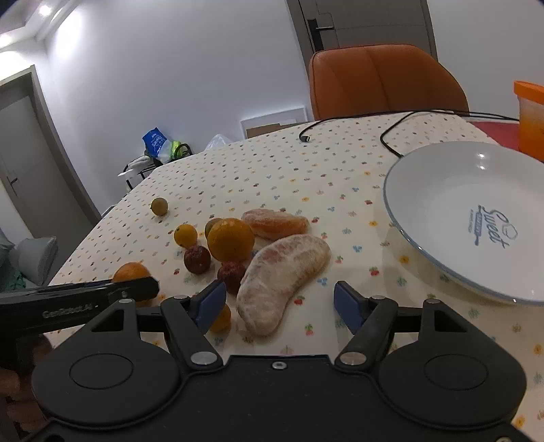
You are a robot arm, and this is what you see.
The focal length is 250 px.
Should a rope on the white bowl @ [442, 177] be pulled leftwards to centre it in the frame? Yes
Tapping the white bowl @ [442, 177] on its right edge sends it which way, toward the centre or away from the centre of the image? Toward the centre
